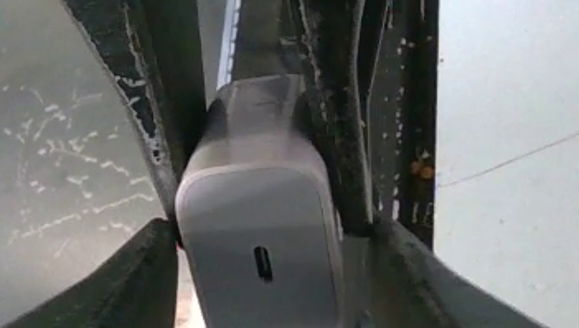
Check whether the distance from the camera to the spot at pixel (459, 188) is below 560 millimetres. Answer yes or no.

yes

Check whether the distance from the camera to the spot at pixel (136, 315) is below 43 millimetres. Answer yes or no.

no

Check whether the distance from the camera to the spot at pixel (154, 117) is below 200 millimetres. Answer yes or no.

yes

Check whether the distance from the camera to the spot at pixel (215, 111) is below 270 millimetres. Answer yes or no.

yes

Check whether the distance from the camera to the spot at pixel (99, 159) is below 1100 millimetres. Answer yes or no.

yes

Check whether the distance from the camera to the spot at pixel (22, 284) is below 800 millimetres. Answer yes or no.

yes

